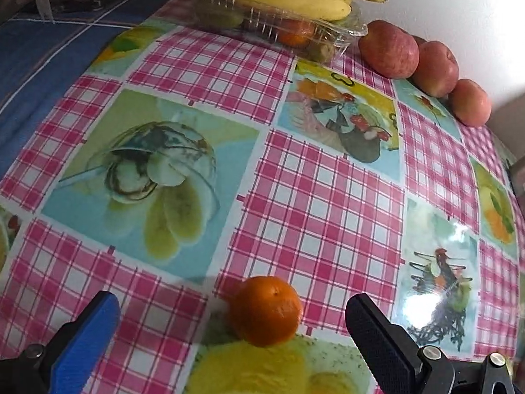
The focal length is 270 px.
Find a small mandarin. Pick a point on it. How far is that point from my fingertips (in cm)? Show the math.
Where the fingertips would meet: pixel (229, 284), depth ≈ 13.1 cm
Small mandarin: pixel (266, 316), depth ≈ 11.6 cm
Ahead = object depth - fingertip depth = 11.6 - 13.1 = -1.5 cm
Right of the fingertips ≈ 1.6 cm
Down from the fingertips ≈ 1.1 cm
Distance = √(ahead² + right² + down²) = √((-1.5)² + 1.6² + 1.1²) = 2.5 cm
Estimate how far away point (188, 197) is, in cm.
16.4
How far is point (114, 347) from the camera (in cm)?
12.5
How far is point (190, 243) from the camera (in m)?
0.154
